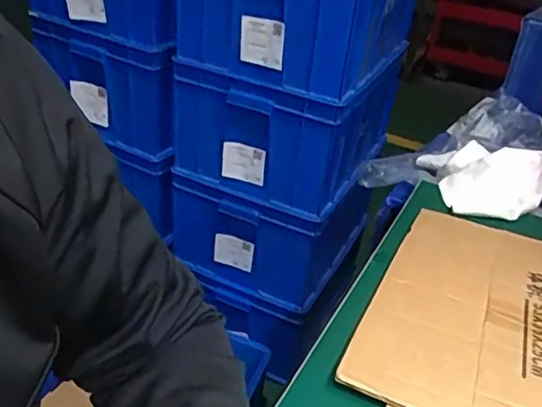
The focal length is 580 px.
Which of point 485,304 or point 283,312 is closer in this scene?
point 485,304

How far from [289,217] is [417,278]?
0.64 metres

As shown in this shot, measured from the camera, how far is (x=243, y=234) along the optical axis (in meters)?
1.43

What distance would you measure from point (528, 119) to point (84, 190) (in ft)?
3.68

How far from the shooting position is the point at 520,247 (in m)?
0.80

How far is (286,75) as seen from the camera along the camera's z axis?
118.3 centimetres

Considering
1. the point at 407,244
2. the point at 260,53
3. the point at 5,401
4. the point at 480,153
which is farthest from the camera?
the point at 260,53

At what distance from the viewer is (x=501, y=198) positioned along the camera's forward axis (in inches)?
34.55

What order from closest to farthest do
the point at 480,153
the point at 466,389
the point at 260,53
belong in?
1. the point at 466,389
2. the point at 480,153
3. the point at 260,53

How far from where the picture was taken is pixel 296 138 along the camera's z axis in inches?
49.70

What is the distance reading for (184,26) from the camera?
49.47 inches

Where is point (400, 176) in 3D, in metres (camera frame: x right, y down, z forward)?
(0.225, -0.048, 1.010)

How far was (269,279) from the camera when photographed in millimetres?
1491

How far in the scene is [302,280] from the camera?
5.079 feet

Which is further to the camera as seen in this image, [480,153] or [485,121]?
[485,121]

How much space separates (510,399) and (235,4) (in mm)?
902

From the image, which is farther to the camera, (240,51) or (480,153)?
(240,51)

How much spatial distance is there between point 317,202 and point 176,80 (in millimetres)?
424

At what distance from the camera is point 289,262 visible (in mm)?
1483

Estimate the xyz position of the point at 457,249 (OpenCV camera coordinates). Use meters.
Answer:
(0.254, 0.062, 0.790)

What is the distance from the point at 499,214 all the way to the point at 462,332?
27.7cm

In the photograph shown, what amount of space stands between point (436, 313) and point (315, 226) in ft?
2.14

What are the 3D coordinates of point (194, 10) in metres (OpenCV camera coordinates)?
(-0.161, -0.407, 1.226)
